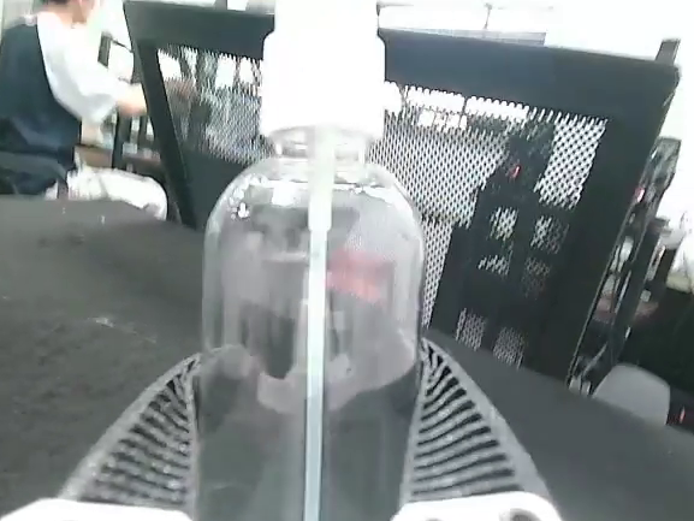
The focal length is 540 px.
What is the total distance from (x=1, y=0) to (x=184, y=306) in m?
2.772

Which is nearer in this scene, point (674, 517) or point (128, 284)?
point (674, 517)

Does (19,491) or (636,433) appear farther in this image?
(636,433)

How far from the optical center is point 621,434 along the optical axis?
0.938 feet

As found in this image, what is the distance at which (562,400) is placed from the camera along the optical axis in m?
0.310

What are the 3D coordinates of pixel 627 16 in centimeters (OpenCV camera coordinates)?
(95.2, -83.1, 188.0)

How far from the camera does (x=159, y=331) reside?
0.288 m

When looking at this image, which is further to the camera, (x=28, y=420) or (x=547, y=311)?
(x=547, y=311)

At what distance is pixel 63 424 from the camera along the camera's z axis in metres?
0.204

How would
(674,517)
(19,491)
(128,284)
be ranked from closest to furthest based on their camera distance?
(19,491)
(674,517)
(128,284)

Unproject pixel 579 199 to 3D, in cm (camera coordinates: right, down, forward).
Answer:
(15.8, -4.2, 37.7)

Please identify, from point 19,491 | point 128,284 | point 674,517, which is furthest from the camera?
point 128,284

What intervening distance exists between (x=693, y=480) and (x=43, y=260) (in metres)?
0.389

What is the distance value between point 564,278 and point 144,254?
30.8 cm

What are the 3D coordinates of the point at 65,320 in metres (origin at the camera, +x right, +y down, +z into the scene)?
(-0.146, 0.031, 0.280)

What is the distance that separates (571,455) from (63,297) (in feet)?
0.917

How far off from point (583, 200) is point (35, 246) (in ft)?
1.257

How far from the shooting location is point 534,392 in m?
0.311

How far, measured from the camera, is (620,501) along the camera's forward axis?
233 mm

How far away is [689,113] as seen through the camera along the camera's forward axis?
162.9cm

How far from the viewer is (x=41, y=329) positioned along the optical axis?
26.7 cm

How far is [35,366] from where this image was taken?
0.236 meters

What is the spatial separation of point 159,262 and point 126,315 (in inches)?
3.86
